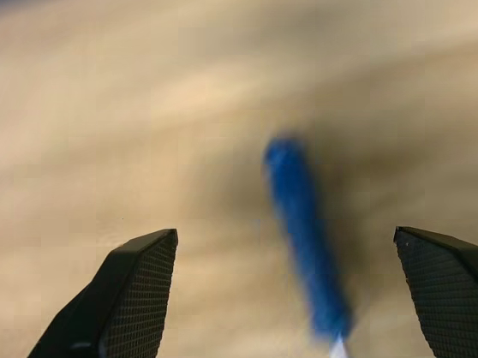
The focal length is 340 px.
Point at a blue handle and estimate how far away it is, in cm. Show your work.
Position in the image: (301, 229)
Edges: (289, 245), (326, 235)
Span in the image = √((326 - 289)² + (245 - 235)²) = 38 px
True span ≈ 1.7 cm
Distance = focal length × true span / span in the image = 340 × 1.7 / 38 = 15.2 cm
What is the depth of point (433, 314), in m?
0.083
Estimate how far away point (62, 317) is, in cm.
6.1
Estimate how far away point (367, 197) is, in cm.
15.1
